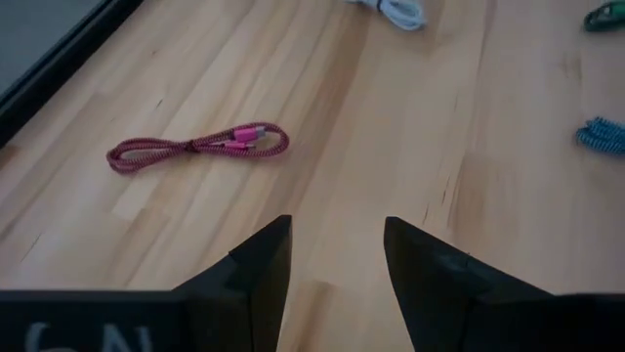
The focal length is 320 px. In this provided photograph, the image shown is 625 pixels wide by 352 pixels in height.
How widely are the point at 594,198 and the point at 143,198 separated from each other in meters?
0.352

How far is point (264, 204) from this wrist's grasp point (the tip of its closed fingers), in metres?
0.143

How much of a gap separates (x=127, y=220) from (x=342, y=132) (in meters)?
0.186

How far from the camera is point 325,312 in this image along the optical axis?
207mm

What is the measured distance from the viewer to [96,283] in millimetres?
219

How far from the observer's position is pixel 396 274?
0.094 metres

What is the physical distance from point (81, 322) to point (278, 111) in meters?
0.266

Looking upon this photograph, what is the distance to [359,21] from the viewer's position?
13.66 inches

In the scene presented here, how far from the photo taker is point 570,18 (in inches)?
13.42

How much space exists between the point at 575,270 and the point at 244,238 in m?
0.233

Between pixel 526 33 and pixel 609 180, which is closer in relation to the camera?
pixel 609 180

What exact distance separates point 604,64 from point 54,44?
1.807ft

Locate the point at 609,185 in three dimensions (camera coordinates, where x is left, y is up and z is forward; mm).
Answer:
(-232, -5, 246)

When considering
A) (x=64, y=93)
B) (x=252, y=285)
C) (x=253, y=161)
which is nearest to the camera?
(x=252, y=285)

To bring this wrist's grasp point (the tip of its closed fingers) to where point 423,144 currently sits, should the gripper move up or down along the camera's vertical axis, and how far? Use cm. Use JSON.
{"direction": "up", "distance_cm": 4.9}

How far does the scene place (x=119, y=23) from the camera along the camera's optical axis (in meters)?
0.354

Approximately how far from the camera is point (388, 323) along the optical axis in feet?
0.665

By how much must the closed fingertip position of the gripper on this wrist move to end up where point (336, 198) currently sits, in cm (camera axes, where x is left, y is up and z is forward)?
(-0.7, 0.4, 13.6)

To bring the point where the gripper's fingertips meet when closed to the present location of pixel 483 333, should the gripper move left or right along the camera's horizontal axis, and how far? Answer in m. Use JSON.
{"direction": "right", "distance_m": 0.020}

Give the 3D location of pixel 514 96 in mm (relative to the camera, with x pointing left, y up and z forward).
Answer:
(-185, 77, 291)

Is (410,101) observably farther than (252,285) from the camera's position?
Yes

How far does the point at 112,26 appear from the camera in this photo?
1.143 feet

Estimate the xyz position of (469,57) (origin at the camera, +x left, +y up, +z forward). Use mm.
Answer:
(-156, 123, 317)

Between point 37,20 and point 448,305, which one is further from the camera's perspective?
point 37,20

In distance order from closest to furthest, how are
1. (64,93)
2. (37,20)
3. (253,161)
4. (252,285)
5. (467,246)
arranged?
(252,285)
(467,246)
(253,161)
(64,93)
(37,20)

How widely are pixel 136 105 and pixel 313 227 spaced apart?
20.7 cm

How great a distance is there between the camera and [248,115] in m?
0.287
